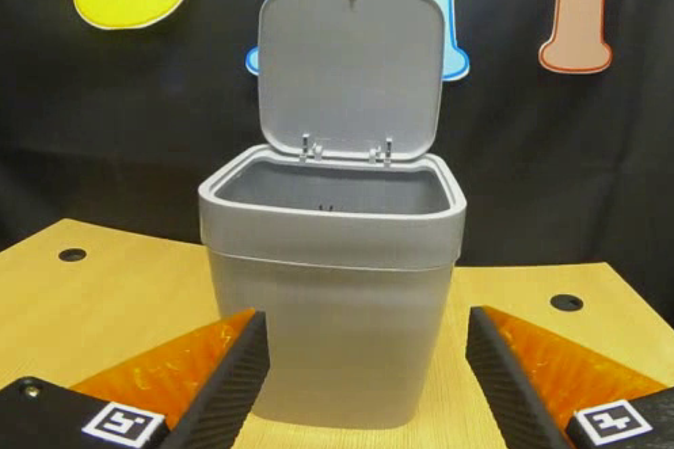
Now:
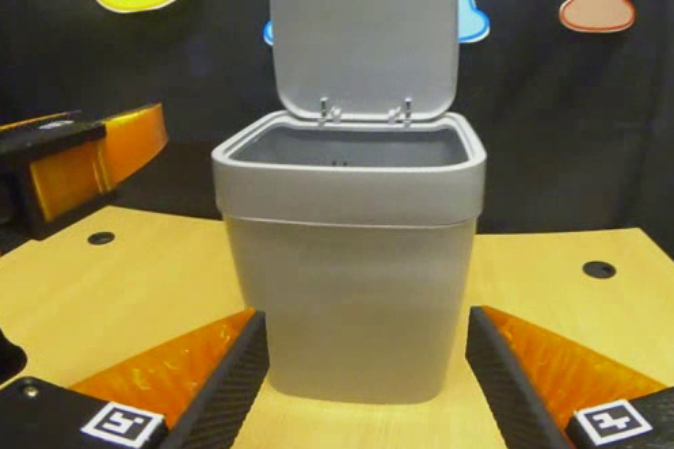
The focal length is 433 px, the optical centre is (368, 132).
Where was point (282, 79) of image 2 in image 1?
[265, 112]
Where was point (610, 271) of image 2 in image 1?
[577, 304]
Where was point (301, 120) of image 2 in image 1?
[283, 155]
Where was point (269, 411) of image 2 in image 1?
[249, 433]
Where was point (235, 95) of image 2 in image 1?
[212, 119]
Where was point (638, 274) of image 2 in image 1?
[604, 307]
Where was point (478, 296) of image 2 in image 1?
[451, 327]
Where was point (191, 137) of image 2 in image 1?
[165, 159]
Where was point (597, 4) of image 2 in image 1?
[576, 46]
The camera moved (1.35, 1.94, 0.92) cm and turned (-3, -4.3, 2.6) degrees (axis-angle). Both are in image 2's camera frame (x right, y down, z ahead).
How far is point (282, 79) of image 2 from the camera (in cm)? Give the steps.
In image 1: (265, 112)
Lens distortion: too large to triangulate
Depth by eye: about 45.4 cm
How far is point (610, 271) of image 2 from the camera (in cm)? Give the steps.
In image 1: (577, 304)
Lens distortion: too large to triangulate
Depth by eye: about 56.8 cm
